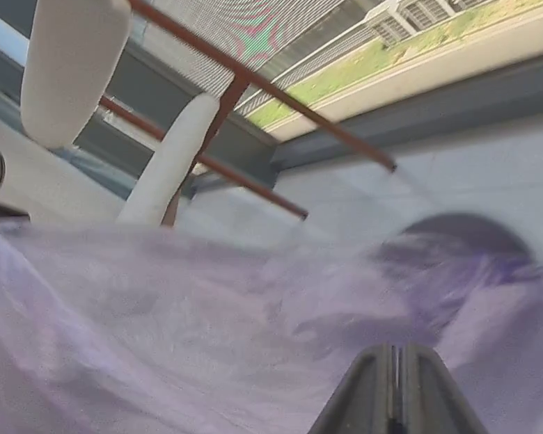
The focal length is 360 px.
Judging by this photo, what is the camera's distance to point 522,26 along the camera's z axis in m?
0.432

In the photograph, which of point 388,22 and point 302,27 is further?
point 302,27

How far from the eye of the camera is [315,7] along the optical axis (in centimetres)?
69.6

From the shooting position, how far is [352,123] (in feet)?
3.054

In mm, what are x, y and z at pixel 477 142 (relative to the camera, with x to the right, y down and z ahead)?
(369, -132, 572)

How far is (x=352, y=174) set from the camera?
0.918 m

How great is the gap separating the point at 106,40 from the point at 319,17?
0.433 m

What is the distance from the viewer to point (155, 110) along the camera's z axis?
47.65 inches

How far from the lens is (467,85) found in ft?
1.918

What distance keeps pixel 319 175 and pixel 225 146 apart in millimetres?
401

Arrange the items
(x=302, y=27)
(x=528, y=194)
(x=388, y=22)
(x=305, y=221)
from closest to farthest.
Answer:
(x=528, y=194) → (x=388, y=22) → (x=302, y=27) → (x=305, y=221)

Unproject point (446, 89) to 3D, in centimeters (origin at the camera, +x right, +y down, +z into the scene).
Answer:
(34.2, -25.6, 63.6)

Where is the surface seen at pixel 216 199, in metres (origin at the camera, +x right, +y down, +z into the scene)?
(-0.305, -0.090, 2.060)

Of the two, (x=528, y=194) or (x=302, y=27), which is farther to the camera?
(x=302, y=27)

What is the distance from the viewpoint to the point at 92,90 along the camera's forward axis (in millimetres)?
739

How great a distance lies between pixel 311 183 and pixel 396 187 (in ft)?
1.311

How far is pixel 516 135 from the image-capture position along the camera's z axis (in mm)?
496

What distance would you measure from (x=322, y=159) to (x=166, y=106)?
1.838ft

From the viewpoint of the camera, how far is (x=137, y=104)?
119.2cm

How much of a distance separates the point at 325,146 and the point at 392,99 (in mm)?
279

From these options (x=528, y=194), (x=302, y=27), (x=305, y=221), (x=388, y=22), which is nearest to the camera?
(x=528, y=194)

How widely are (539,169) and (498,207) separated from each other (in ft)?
0.290

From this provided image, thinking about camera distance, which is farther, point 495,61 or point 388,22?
point 388,22
